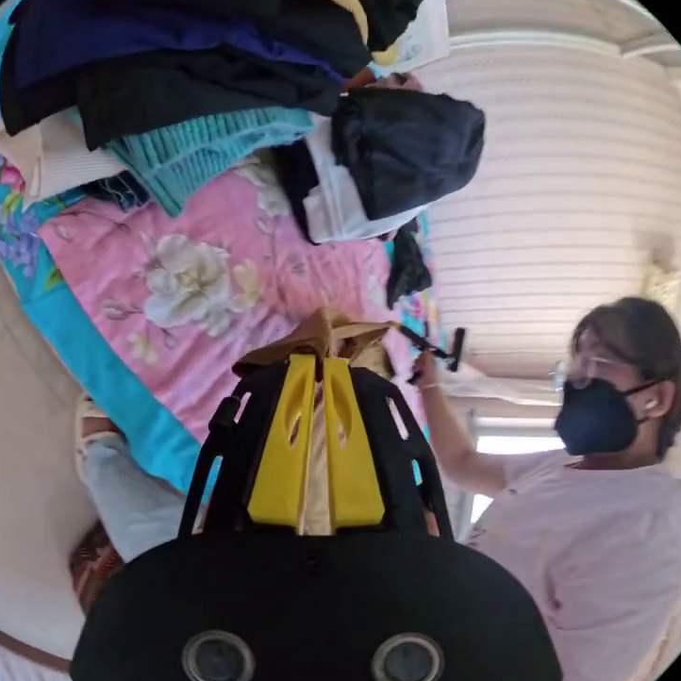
estimated 3D distance, the spot at (365, 221) to the spot at (247, 139): 9 inches
estimated depth of the spot at (247, 139): 9 inches
the spot at (164, 168) ↔ the spot at (173, 139) distance: 1 inch
far object the spot at (365, 221) vs the spot at (145, 209): the spot at (365, 221)
the spot at (164, 168) depth from viewpoint: 7 inches
closer: the spot at (124, 333) or the spot at (173, 139): the spot at (173, 139)
the spot at (385, 135) z-depth: 14 inches
